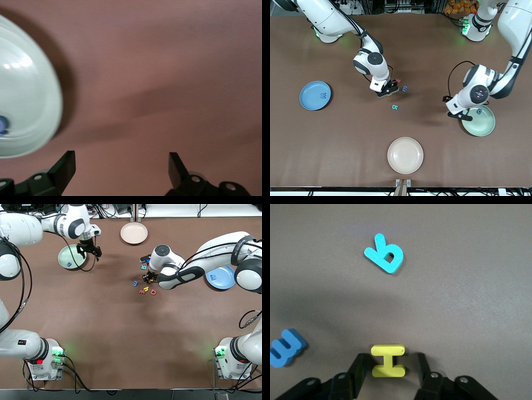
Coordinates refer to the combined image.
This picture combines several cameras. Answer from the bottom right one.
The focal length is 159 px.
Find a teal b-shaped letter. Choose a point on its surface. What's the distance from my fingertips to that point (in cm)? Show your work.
Where the fingertips would meet: at (391, 360), depth ≈ 16.4 cm
Teal b-shaped letter: at (384, 254), depth ≈ 14.7 cm
Forward = object depth - fingertip depth = 14.7 - 16.4 = -1.7 cm
Right of the fingertips ≈ -0.5 cm
Down from the fingertips ≈ -10.5 cm
Total distance = √(forward² + right² + down²) = √((-1.7)² + (-0.5)² + (-10.5)²) = 10.6 cm
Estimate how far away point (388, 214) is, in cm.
15.6
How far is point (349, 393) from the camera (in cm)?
8.9
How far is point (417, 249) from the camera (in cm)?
15.5
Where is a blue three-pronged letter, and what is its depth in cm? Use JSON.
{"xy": [286, 347], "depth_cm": 15.1}
